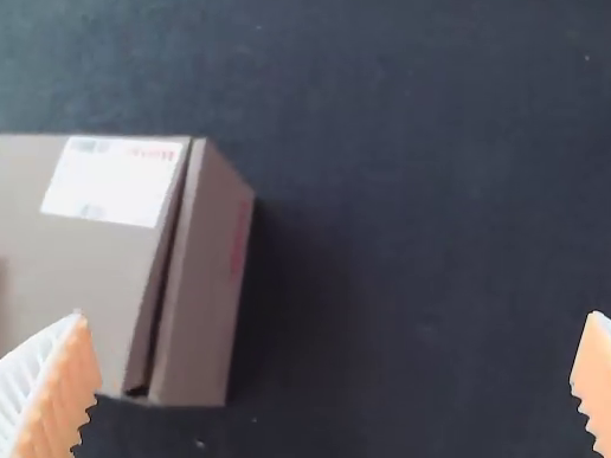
How far off is pixel [604, 75] from whoever took this picture? Measure in millimetres.
=> 360 mm
Could you estimate how far pixel [381, 162] is from the camera? Measure in millimetres.
=> 374 mm
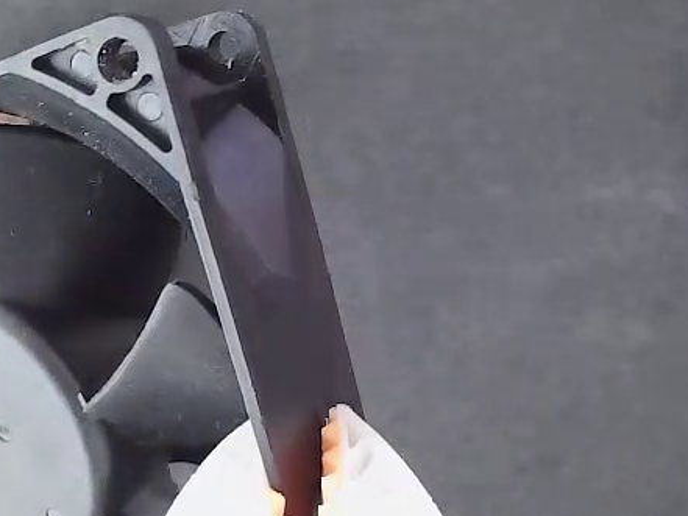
How far off is pixel [676, 139] from whoever took this picture? Measure in millimetres.
=> 308 mm
Could you estimate how far pixel [542, 474] is from the camera? Measure in millimetres.
=> 320 mm
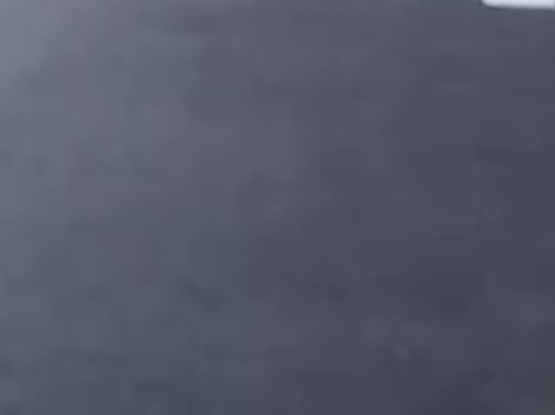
How far off is pixel [218, 245] from whoever took this picture? Measure in millimetres.
=> 576 mm
Could you estimate how far pixel [17, 349] is from the camera? Measure in millimetres.
=> 486 mm
